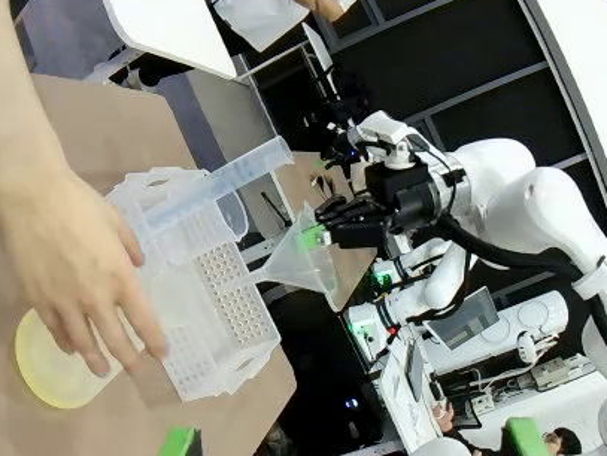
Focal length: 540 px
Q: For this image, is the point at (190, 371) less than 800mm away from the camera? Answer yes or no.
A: yes
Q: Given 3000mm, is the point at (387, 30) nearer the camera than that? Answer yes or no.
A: no
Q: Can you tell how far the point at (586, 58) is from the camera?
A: about 3824mm
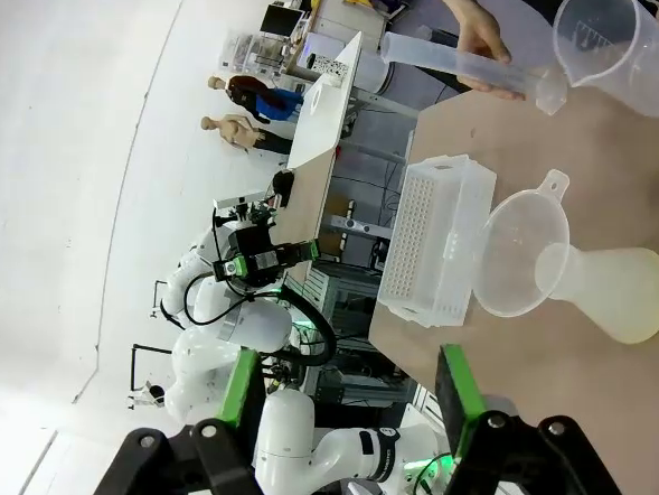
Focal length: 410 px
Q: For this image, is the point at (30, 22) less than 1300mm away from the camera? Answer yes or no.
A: no
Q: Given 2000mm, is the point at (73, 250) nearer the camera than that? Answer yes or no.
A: no
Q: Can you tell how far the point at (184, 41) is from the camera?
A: about 3741mm
